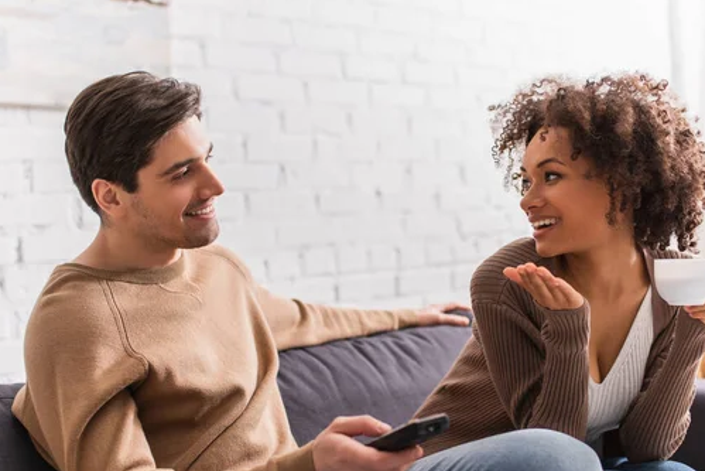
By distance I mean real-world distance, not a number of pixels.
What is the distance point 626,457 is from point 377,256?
1408mm

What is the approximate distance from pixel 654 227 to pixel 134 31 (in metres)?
1.42

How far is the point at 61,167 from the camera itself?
259cm

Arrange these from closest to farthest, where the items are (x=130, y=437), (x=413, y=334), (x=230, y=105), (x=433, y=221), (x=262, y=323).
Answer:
(x=130, y=437) → (x=262, y=323) → (x=413, y=334) → (x=230, y=105) → (x=433, y=221)

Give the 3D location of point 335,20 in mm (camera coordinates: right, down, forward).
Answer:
(-50, -637, 3189)

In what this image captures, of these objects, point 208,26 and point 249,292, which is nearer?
point 249,292

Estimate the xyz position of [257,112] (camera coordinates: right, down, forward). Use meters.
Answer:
(-0.26, -0.34, 2.99)

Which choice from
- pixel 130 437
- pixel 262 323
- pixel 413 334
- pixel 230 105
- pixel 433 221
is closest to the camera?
pixel 130 437

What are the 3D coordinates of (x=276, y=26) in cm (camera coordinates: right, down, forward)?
(-22, -59, 305)

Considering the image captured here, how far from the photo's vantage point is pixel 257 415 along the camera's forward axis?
1.83 metres

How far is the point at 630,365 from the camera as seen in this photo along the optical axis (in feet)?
6.24

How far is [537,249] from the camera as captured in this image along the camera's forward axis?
6.07 feet

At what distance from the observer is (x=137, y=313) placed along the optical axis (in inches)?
67.2

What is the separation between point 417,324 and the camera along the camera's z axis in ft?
8.24

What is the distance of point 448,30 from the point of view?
3504mm

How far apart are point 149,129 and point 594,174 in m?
0.76

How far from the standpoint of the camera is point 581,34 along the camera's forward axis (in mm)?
3942

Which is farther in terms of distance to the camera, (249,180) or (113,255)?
(249,180)

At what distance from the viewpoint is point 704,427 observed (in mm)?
2294

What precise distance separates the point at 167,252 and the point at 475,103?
1967 millimetres

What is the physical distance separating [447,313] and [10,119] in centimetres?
113

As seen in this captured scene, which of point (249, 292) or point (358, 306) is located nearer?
point (249, 292)

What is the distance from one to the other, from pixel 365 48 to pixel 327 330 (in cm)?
123
